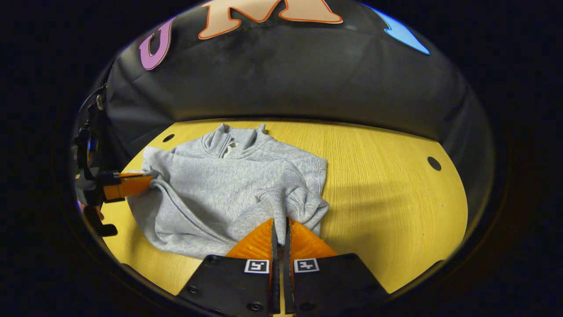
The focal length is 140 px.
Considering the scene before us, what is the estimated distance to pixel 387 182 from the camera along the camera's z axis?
0.18m

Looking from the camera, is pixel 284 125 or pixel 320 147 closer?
pixel 320 147

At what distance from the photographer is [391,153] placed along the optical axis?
0.756ft

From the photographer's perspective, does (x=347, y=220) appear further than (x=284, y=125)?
No

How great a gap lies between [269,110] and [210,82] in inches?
8.01

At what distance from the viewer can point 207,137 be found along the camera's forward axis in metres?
0.30

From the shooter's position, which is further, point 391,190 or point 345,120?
point 345,120

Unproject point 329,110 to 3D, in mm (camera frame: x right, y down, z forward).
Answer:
(121, -149, 320)

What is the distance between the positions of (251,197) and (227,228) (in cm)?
5.6

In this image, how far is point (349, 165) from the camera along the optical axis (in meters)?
0.21

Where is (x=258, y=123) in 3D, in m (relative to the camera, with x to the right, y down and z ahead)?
(-0.061, -0.117, 0.359)

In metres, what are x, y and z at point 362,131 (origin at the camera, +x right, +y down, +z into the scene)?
(0.198, -0.087, 0.298)

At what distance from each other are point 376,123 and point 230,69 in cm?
42.4

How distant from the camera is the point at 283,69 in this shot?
10.27 inches

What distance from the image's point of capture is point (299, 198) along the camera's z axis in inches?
5.87

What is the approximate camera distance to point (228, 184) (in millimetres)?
202

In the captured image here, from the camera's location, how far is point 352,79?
24.3cm

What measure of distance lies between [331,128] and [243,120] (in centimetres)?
24.4

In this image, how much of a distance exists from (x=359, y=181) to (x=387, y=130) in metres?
0.25

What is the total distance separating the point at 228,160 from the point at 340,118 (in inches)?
11.54

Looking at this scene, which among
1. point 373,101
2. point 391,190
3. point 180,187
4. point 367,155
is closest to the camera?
point 391,190

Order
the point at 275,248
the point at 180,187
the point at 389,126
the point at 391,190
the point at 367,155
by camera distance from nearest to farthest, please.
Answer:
the point at 275,248, the point at 391,190, the point at 180,187, the point at 367,155, the point at 389,126

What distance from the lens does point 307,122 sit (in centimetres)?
34.0
